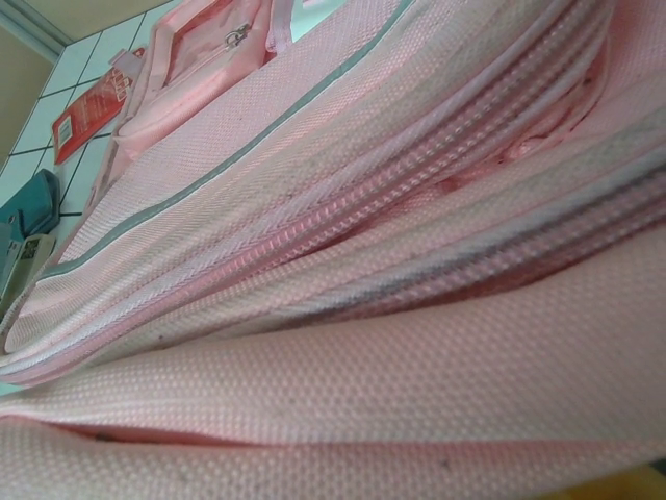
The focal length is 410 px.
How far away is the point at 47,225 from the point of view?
1.424 ft

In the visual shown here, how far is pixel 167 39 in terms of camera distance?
297 millimetres

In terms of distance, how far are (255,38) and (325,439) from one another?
0.22 m

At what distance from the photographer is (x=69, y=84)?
57.4cm

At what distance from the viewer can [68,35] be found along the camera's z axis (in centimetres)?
65.7

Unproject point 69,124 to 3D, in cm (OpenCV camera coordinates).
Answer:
(-32.3, -15.9, 50.0)

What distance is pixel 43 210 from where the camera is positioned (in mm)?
438

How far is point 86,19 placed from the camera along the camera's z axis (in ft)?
2.01

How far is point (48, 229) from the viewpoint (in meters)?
0.44

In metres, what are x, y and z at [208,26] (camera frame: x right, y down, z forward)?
(-0.087, -0.159, 0.284)

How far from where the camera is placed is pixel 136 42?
1.705 feet

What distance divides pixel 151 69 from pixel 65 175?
0.870 feet

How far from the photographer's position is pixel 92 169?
1.473ft

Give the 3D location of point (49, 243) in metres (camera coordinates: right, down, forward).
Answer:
(-0.297, -0.012, 0.426)
